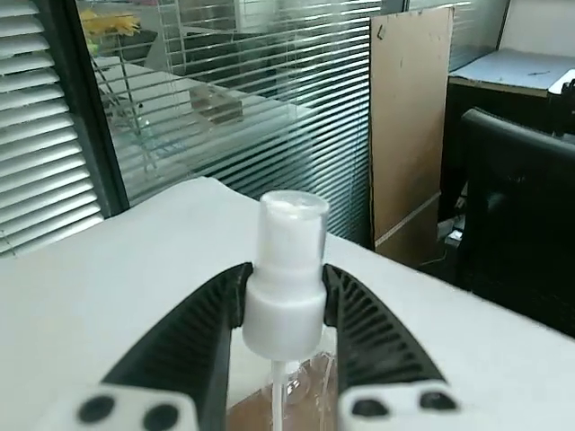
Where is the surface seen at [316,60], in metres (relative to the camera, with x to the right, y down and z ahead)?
(0.085, -0.375, 1.023)

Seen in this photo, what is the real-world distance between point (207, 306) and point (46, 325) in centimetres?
51.4

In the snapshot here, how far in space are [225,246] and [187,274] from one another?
0.260 feet

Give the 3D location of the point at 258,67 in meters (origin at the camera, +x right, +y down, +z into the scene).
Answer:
(-0.053, -0.312, 0.896)

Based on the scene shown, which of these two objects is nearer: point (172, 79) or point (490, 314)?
point (490, 314)

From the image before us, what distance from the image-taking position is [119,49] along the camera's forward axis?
0.672 metres

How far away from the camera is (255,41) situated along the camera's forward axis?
0.868m

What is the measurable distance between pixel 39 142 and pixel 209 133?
328mm

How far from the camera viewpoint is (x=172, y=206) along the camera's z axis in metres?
0.758

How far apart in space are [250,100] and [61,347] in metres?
0.617

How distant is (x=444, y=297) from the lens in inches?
20.99

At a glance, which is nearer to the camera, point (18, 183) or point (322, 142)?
point (18, 183)

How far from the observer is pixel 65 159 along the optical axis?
65.8cm

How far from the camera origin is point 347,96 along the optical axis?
115.6 centimetres

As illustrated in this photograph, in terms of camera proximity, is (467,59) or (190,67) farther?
(467,59)

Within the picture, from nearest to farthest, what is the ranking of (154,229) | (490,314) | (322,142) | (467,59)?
(490,314) → (154,229) → (322,142) → (467,59)

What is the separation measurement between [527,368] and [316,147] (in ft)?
2.587

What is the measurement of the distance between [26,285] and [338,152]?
861 mm

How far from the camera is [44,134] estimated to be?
2.050 feet

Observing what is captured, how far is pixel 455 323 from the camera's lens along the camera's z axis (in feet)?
1.626

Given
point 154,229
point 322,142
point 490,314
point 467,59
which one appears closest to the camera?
point 490,314

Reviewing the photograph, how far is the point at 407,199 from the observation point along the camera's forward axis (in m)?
1.361

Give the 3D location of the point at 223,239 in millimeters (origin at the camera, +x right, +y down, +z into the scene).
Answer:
(-97, 48, 662)
